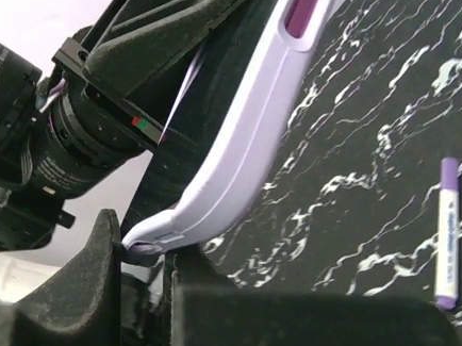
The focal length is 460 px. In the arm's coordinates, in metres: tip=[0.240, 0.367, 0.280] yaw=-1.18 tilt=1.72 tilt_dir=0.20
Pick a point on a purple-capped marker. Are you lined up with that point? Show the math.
Purple-capped marker: at (448, 196)
Where the gripper would land if lowered straight down: below the image
Error right in the image ≈ 0.039 m
Error up in the image ≈ 0.163 m
Image right, in the arm's axes = (cos(yaw), sin(yaw)) = (cos(-1.18), sin(-1.18)) = (0.381, -0.925)
Image up, in the arm's axes = (-sin(yaw), cos(yaw)) = (0.925, 0.381)
Move = error right × image right + error up × image up = 0.039 × (0.381, -0.925) + 0.163 × (0.925, 0.381) = (0.166, 0.026) m
New position = tip + move = (0.240, 0.367) + (0.166, 0.026) = (0.406, 0.393) m
Distance to move = √(0.166² + 0.026²) = 0.168 m
Lined up (within 0.02 m)? 0.168 ≥ 0.02, so no
